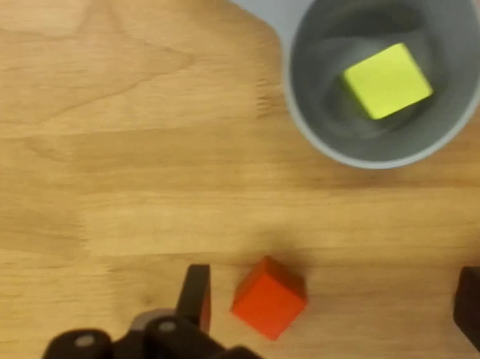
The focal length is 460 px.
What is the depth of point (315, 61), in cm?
24.8
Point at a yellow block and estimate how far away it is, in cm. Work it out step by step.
Position in the image: (388, 82)
Edges: (355, 98), (418, 67)
Size in the image = √((418 − 355)² + (98 − 67)²) = 70 px
Actual size ≈ 3.1 cm
Depth = focal length × actual size ÷ size in the image = 460 × 3.1 ÷ 70 = 20.4 cm
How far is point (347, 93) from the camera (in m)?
0.251
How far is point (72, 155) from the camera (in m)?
0.276
